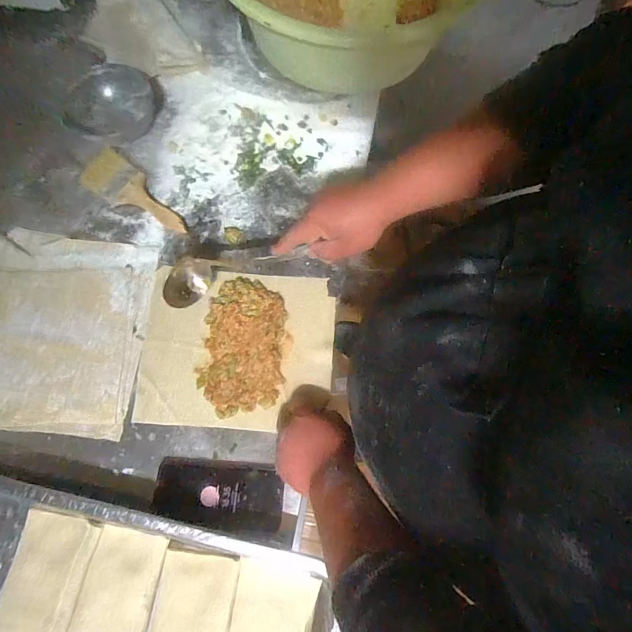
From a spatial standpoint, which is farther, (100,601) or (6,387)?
(6,387)

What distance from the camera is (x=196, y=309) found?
59.2cm

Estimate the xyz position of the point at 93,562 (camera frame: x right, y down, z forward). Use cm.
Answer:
(-26.8, 29.7, 48.3)

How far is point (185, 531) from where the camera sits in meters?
0.470

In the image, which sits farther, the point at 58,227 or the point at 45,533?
the point at 58,227

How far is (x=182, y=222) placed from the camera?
639 millimetres

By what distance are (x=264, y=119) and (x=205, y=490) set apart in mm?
585

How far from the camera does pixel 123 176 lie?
648mm

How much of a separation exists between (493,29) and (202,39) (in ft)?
1.653

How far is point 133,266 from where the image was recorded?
61.8 centimetres

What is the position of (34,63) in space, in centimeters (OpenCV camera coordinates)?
(-47.4, -42.5, 67.6)

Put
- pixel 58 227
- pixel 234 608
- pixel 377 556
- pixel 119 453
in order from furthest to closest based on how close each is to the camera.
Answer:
1. pixel 58 227
2. pixel 119 453
3. pixel 234 608
4. pixel 377 556

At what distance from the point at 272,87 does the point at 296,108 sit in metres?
0.075

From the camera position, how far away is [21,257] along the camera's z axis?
2.019ft

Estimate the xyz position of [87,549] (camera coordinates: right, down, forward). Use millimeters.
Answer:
(-278, 284, 487)

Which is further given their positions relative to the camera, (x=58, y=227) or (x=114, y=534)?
(x=58, y=227)

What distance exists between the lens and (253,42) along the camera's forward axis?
732 mm

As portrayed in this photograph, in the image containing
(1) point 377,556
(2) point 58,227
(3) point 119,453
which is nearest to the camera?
(1) point 377,556

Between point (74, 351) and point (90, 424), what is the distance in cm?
10.5

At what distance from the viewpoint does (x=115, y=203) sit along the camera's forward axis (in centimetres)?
65.0

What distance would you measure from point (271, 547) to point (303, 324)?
0.945 ft

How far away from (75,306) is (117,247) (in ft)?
0.356

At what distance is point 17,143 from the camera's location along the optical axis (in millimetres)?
659
